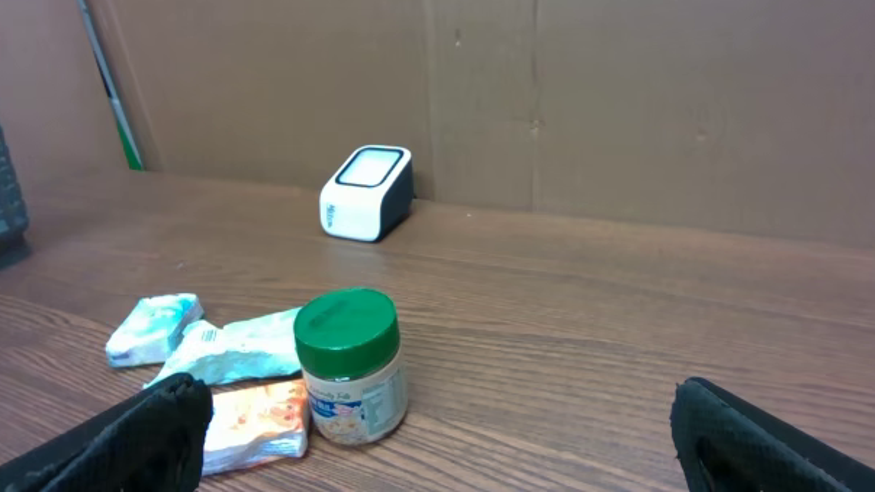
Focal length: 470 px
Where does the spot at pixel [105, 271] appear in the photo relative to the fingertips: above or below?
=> The spot at pixel [105, 271] appears above the fingertips in the photo.
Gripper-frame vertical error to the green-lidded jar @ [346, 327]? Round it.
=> Shift 11 cm down.
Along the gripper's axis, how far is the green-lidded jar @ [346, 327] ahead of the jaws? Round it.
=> About 17 cm along the axis.
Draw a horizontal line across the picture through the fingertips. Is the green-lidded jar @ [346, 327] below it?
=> No.
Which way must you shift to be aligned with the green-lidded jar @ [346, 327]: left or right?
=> Left for the green-lidded jar @ [346, 327].
